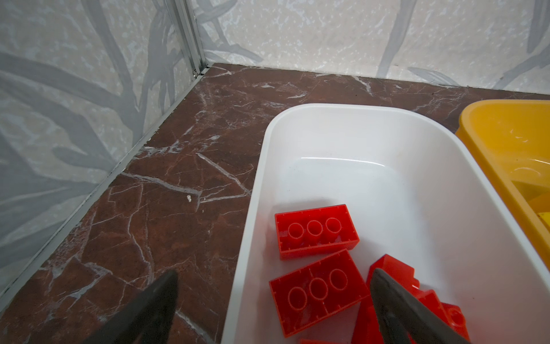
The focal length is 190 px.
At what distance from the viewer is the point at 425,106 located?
11.74 inches

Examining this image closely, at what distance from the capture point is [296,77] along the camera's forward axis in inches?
14.03

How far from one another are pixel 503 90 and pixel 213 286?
1.653 ft

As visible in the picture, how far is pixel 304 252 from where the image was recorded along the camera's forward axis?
0.520 ft

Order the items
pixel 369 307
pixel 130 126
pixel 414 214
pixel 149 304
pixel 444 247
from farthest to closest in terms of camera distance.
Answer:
pixel 130 126
pixel 414 214
pixel 444 247
pixel 369 307
pixel 149 304

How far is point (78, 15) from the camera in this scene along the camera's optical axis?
233mm

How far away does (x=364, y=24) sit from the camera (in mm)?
336

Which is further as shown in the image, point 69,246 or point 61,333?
point 69,246

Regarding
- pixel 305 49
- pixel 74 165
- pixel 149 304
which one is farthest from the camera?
pixel 305 49

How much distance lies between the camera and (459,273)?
14.6 centimetres

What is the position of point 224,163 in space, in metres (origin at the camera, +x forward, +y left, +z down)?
(0.237, 0.061, -0.008)

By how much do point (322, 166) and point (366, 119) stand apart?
0.064m

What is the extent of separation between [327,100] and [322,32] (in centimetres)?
14.1

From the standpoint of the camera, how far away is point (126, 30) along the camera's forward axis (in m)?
0.289

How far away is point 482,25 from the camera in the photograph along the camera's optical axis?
30.4 centimetres

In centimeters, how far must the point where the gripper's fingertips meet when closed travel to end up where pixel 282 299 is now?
5.6

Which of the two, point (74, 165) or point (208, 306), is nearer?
point (208, 306)

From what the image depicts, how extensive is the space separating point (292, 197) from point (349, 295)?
93 millimetres

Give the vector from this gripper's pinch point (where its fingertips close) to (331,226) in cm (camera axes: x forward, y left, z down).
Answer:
(6.9, -4.9, -0.7)

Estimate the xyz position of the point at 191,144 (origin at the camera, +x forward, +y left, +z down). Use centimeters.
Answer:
(25.9, 11.1, -3.4)

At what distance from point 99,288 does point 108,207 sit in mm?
77

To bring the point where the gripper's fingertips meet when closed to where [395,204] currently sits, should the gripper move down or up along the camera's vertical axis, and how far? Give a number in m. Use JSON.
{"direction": "up", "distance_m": 0.019}

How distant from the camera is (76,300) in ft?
0.508

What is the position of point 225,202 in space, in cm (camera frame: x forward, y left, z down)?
(20.5, 5.1, 3.1)

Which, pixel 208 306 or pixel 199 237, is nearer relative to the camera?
pixel 208 306

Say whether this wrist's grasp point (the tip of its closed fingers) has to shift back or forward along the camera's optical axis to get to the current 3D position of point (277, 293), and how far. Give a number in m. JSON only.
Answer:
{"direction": "forward", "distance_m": 0.046}

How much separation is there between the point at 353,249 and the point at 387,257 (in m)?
0.035
